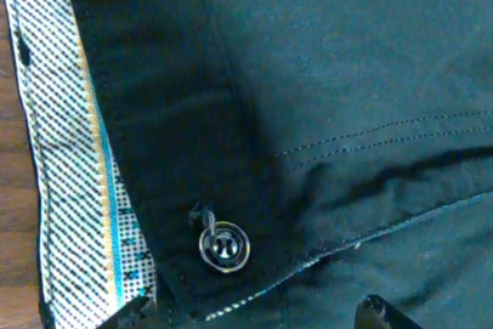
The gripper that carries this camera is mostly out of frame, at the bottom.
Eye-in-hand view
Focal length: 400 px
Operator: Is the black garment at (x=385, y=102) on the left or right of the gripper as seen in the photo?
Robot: right
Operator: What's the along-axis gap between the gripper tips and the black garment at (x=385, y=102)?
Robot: 0.077 m
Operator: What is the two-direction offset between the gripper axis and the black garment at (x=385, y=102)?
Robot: right by 0.049 m, up by 0.031 m
